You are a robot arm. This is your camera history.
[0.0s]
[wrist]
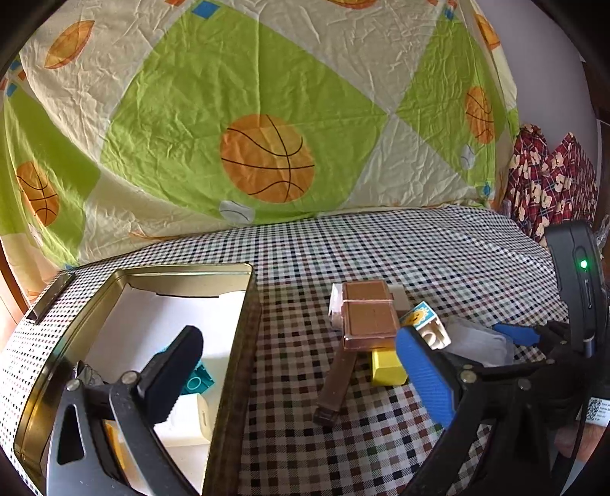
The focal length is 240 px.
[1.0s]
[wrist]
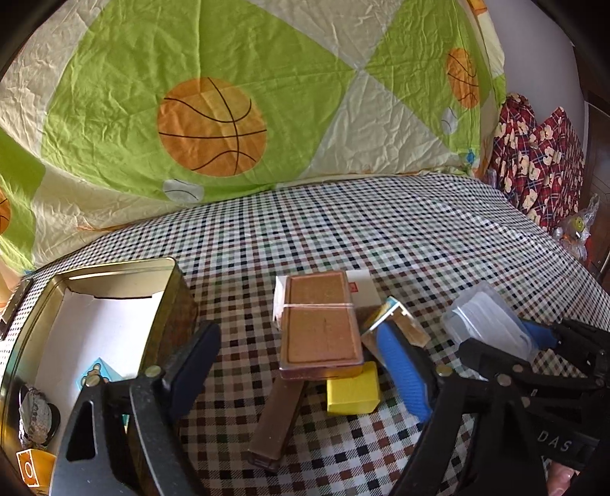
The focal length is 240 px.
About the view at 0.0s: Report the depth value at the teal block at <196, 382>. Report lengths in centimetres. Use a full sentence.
Relative to the camera, the teal block at <196, 382> sits at a depth of 15.3 cm.

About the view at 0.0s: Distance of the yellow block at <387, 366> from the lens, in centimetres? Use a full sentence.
Looking through the camera, the yellow block at <387, 366> is about 14.5 cm away.

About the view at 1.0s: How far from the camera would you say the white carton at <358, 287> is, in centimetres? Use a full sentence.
Seen from the camera, the white carton at <358, 287> lies at a depth of 16.9 cm.

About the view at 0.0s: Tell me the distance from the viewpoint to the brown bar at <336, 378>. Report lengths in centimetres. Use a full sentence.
From the look of it, the brown bar at <336, 378> is 14.7 cm from the camera.

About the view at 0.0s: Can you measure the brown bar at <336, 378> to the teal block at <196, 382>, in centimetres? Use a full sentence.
Measured in 3D, the distance from the brown bar at <336, 378> to the teal block at <196, 382> is 10.7 cm.

